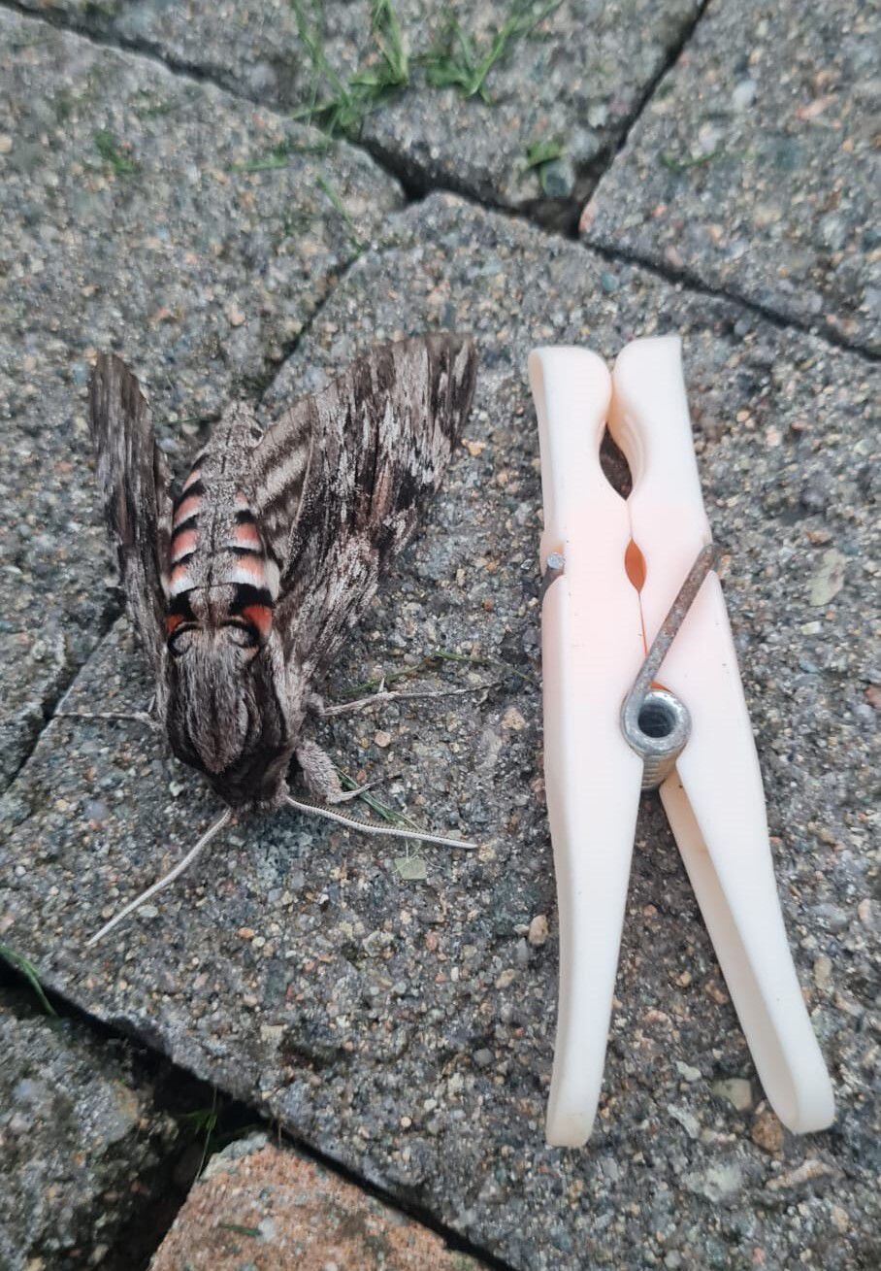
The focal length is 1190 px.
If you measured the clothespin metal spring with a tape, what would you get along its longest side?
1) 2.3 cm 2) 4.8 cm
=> 1
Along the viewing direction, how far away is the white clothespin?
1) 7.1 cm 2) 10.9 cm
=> 2
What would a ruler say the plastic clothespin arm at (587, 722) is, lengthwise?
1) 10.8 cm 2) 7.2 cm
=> 2
